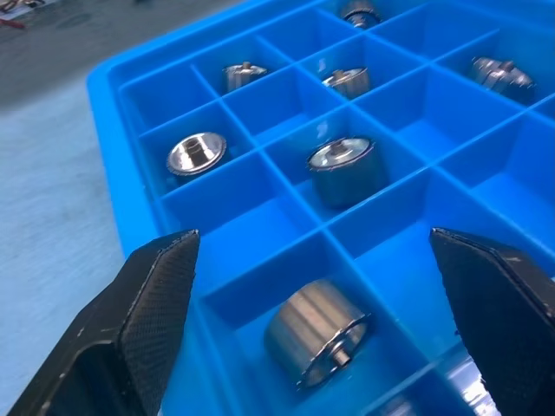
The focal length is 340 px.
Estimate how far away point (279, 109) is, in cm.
21.6
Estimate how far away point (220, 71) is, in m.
0.238
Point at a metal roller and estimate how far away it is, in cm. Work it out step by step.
Location: (318, 333)
Edges: (279, 362), (351, 303)
Size in the image = √((351 − 279)² + (362 − 303)²) = 93 px
Real size ≈ 3.1 cm
Distance = focal length × real size ÷ size in the image = 340 × 3.1 ÷ 93 = 11.3 cm
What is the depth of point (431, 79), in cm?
18.2
